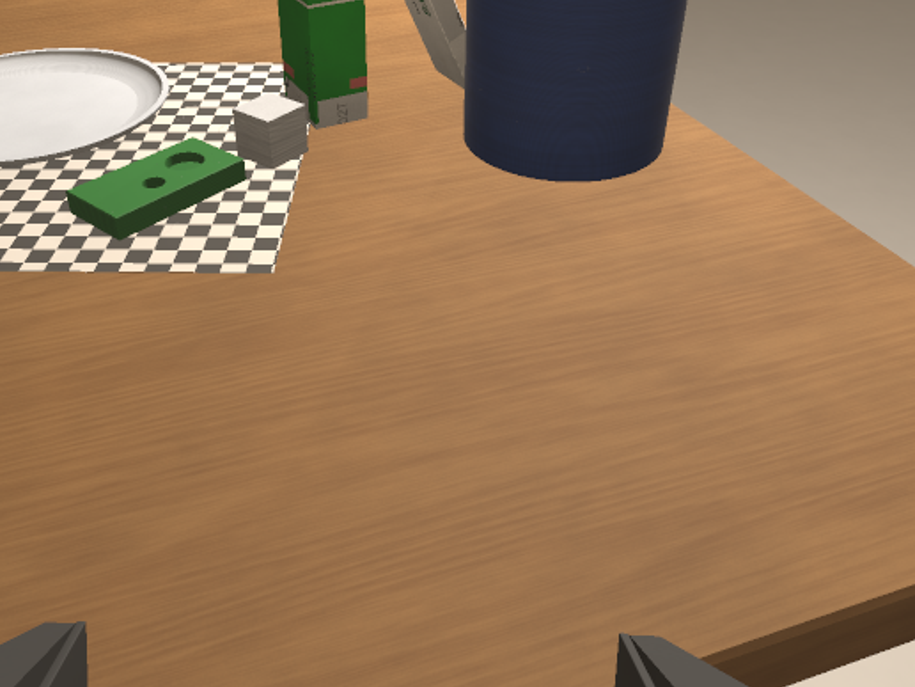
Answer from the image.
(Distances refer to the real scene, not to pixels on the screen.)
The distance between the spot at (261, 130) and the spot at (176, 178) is 53 millimetres.
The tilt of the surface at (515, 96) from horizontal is 90°.
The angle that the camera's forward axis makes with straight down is 52°.
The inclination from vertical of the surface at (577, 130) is 0°.
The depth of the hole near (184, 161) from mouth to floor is 5 millimetres.
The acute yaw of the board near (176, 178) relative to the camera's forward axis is 37°.
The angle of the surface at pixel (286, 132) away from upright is 0°.
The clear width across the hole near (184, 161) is 20 millimetres.
